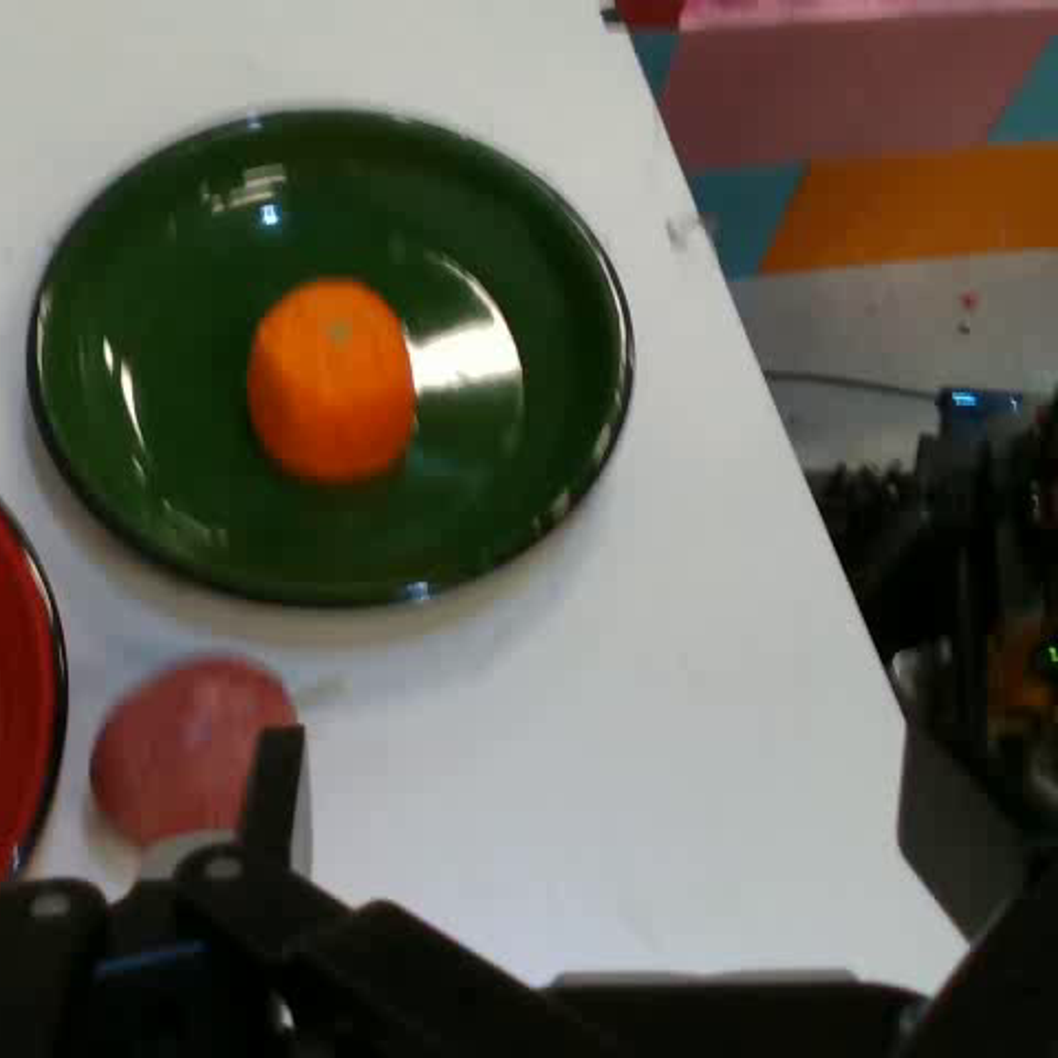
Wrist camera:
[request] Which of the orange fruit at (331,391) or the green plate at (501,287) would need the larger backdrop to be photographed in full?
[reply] The green plate.
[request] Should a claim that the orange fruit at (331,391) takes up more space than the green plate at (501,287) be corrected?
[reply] Yes.
